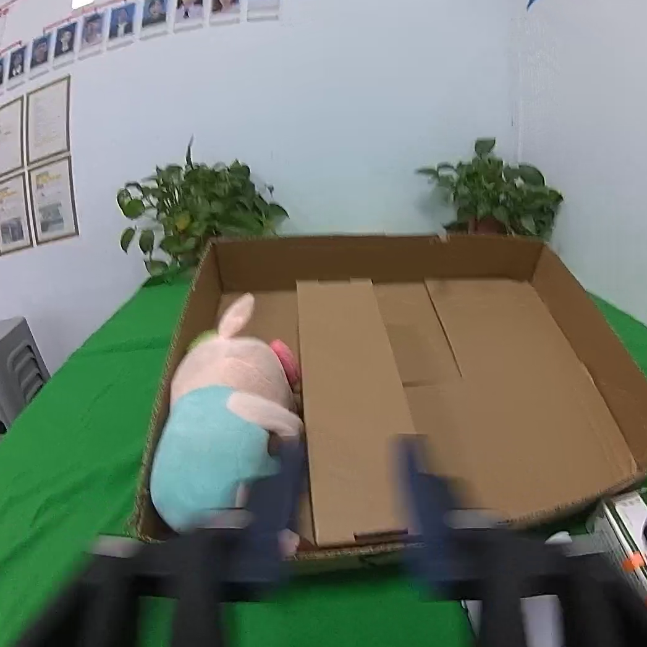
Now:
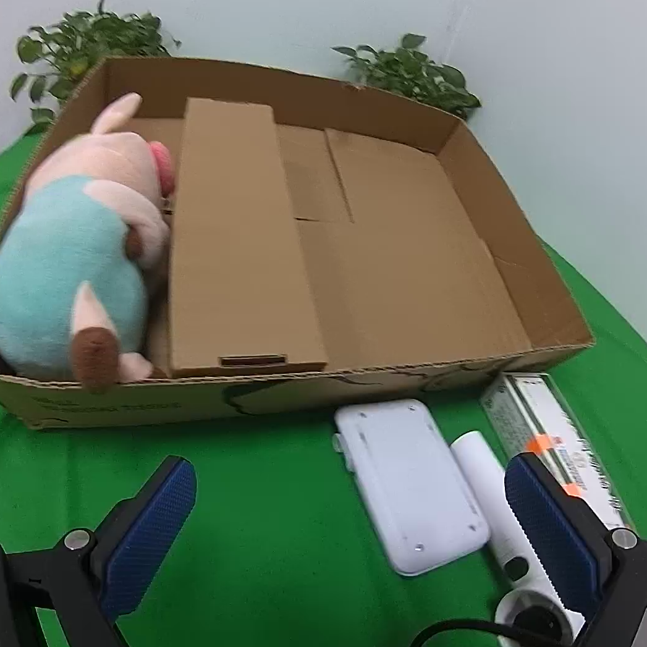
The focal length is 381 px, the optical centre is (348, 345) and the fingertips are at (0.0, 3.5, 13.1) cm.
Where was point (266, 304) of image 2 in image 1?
[387, 483]
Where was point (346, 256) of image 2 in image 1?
[457, 412]
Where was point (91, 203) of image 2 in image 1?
[236, 419]
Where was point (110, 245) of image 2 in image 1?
[257, 453]
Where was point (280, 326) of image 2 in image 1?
[399, 498]
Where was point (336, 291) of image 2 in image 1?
[451, 450]
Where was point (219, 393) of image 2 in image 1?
[354, 558]
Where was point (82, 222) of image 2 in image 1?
[232, 436]
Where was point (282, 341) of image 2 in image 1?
[402, 514]
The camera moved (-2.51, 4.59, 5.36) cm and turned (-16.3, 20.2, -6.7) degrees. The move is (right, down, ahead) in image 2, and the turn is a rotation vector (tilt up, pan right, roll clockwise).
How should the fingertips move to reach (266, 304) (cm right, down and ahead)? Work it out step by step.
Match in image 1: (387, 483)
Lens distortion: too large to triangulate
Depth ~ 21.9 cm
Right of the camera = (x - centre x) * depth / focal length = (266 - 348) * 21.9 / 381 = -4.7 cm
Down from the camera = (y - centre y) * depth / focal length = (304 - 345) * 21.9 / 381 = -2.4 cm
From the fingertips = (right, down, depth) - fingertips = (-4.7, -2.4, 21.9) - (0.0, 3.5, 13.1) = (-4.7, -5.9, 8.8) cm
Would the fingertips close on that exact spot? no
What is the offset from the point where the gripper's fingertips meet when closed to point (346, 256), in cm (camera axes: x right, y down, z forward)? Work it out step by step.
Match in image 1: (457, 412)
Lens distortion: too large to triangulate
Depth ~ 34.3 cm
Right of the camera ~ -0.2 cm
Down from the camera ~ -8.3 cm
From the fingertips = (right, down, depth) - fingertips = (-0.2, -8.3, 34.3) - (0.0, 3.5, 13.1) = (-0.2, -11.8, 21.2) cm
Would the fingertips close on that exact spot? no
